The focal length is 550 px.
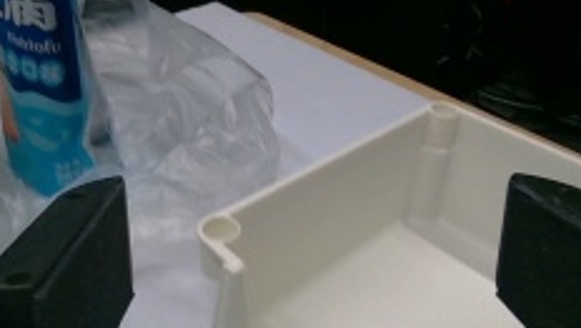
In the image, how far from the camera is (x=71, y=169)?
0.350 metres

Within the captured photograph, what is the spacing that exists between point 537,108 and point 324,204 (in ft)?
6.282

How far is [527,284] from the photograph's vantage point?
0.309ft

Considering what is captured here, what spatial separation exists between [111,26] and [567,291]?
0.483m

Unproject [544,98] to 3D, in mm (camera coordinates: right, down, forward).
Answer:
(916, -235, 2004)

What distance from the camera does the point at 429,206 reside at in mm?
362

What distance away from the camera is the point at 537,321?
92 millimetres

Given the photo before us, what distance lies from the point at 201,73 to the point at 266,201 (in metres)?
0.166

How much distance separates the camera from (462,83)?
1.989m

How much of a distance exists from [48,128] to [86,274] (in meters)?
0.283

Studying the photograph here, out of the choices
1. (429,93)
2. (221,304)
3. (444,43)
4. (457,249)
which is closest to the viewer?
(221,304)

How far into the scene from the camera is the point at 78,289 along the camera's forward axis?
0.246 ft

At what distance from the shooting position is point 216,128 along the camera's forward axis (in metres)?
0.332

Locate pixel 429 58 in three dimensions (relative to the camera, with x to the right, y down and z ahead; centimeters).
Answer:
(44.8, -34.0, 178.7)

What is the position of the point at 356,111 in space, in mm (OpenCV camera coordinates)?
(60, -48, 499)

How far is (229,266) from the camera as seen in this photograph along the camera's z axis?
219 mm

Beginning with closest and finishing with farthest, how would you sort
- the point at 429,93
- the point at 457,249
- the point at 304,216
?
the point at 304,216 → the point at 457,249 → the point at 429,93

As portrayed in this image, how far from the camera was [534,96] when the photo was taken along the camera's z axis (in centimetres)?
205.2

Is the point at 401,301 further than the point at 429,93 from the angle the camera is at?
No

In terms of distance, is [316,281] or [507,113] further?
[507,113]

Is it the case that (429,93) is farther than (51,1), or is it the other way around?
(429,93)

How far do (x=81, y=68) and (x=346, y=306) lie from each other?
20.7 centimetres
